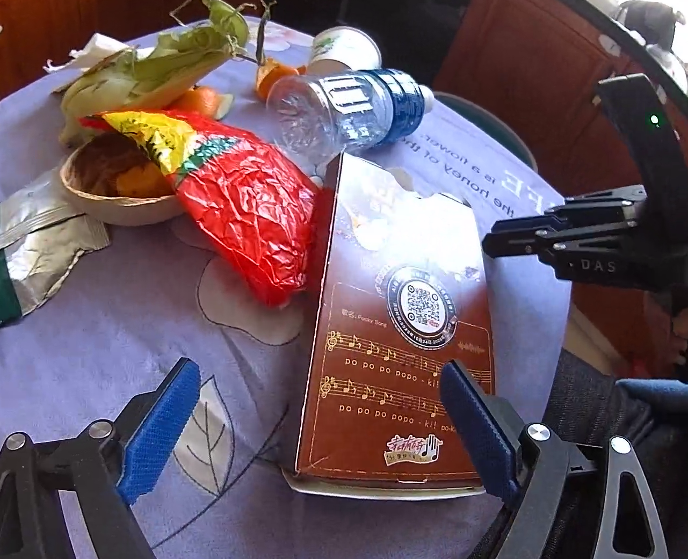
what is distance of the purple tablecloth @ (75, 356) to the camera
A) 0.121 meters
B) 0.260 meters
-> A
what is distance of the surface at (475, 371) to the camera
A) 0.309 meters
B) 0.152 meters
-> B
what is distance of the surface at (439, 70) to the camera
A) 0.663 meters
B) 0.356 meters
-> A
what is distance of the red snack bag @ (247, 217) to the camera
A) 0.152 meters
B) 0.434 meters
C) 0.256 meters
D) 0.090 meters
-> A
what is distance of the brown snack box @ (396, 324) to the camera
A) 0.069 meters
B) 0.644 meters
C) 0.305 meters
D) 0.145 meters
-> D
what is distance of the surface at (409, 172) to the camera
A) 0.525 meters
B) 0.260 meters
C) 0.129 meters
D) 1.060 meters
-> B
